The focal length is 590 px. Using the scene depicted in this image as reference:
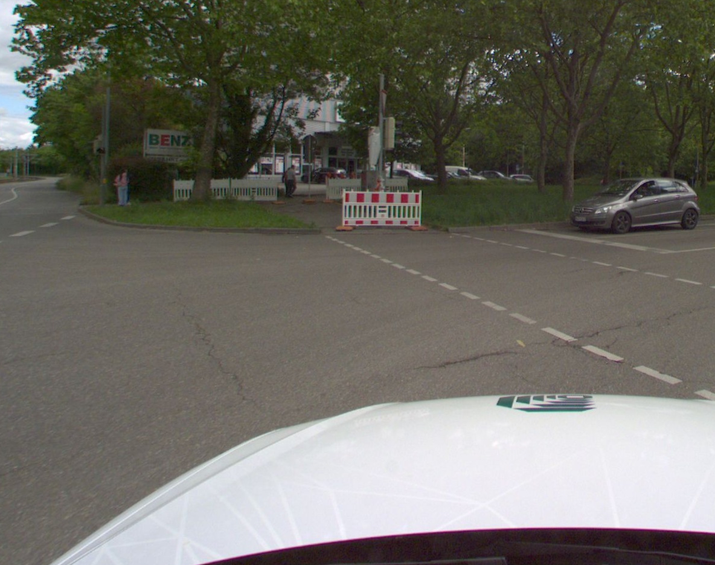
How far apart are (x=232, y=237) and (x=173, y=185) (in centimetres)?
1295

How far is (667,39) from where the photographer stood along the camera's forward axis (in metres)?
13.3

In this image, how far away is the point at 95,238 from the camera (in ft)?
53.5

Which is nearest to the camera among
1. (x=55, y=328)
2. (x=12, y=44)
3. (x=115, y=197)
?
(x=55, y=328)

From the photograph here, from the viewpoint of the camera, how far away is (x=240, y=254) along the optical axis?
487 inches

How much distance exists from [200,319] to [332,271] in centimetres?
314

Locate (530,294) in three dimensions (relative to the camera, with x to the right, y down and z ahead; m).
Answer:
(2.25, 0.20, 7.50)

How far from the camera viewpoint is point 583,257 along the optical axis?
34.8 ft

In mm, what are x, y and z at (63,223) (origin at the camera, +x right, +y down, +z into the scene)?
(-8732, -2084, 22081)

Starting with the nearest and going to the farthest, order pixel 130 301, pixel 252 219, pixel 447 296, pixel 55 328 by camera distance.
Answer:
pixel 55 328, pixel 447 296, pixel 130 301, pixel 252 219

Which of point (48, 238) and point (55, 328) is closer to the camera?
point (55, 328)

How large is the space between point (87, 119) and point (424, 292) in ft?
109

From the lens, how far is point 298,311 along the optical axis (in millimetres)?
7131

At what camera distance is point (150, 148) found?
32.9 metres

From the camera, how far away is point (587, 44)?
15.0 meters

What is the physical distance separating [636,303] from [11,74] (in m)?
24.0

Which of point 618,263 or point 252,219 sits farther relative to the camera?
point 252,219

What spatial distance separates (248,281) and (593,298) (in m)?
4.89

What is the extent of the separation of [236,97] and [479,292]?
2627 cm

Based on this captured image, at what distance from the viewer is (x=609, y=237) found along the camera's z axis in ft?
45.0

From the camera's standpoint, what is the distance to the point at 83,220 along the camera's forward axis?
911 inches

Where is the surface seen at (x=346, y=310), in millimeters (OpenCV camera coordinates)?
(-48, 298, 7059)

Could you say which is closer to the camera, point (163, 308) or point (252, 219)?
point (163, 308)
